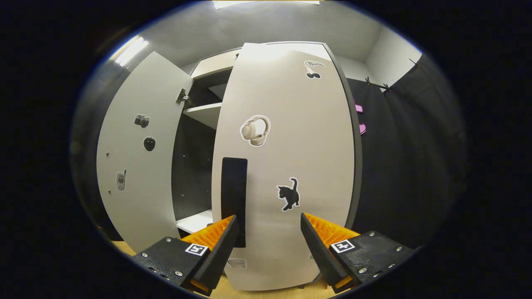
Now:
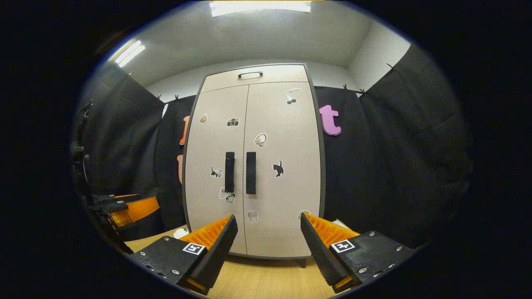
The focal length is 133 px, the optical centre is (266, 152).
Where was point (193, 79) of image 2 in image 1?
hidden
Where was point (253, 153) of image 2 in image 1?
[244, 162]
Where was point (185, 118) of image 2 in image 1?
hidden
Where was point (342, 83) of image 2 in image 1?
[363, 76]
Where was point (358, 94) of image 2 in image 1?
[382, 89]
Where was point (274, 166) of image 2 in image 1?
[279, 184]
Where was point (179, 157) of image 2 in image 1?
hidden
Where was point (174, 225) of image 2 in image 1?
hidden
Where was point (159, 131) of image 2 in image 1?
hidden
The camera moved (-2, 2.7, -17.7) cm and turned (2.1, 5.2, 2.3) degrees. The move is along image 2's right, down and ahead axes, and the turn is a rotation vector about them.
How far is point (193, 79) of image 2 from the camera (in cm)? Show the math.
Match in image 1: hidden, so can't triangulate
Depth by eye ≈ 149.5 cm
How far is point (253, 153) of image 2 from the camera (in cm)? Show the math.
Match in image 1: (244, 162)
Lens distortion: small
Without the rotation = (244, 162) rotated by (-2.1, -5.2, -2.3) degrees = (232, 168)
Parallax in x = 232 − 253 = -21 px
Pixels from centre = 232 − 266 = -34 px
Depth = (focal length × move right − pixels from centre × move ahead) / parallax = (133 × (-2) − (-34) × (-17.7)) / (-21) = (-266 − 601.8) / (-21) = -867.8 / (-21) = 41.3 cm
